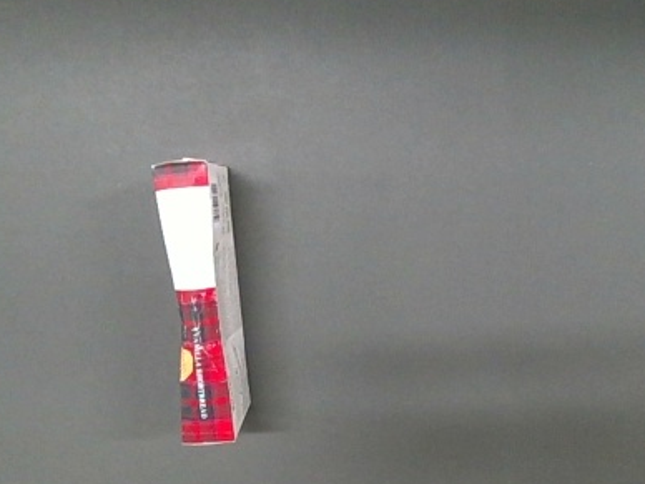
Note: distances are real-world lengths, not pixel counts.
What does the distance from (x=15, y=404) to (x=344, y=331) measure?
296 millimetres

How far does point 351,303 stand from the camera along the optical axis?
0.547 m

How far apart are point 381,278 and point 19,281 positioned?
0.307 m

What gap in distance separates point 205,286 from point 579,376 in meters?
0.331

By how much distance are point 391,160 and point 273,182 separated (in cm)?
9.8

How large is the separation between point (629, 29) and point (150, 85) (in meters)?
0.383

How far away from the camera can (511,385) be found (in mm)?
551

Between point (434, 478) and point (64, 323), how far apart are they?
0.353 metres

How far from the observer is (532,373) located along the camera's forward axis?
0.549m

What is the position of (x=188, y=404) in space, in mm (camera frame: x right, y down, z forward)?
(-99, 121, 470)

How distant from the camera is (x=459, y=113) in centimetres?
53.1

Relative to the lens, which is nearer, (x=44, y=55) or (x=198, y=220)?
(x=198, y=220)

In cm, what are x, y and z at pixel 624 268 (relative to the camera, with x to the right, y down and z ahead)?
(25.5, 2.3, 54.0)

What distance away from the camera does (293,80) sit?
0.530m

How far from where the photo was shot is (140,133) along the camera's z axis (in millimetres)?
534

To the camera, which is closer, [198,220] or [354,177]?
[198,220]

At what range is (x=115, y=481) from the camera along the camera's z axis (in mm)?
563

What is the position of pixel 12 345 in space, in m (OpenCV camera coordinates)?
(-0.268, 0.089, 0.551)

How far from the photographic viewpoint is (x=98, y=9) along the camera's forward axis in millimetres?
526

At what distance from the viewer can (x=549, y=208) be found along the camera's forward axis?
0.537 meters

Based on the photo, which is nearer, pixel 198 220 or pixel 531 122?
pixel 198 220
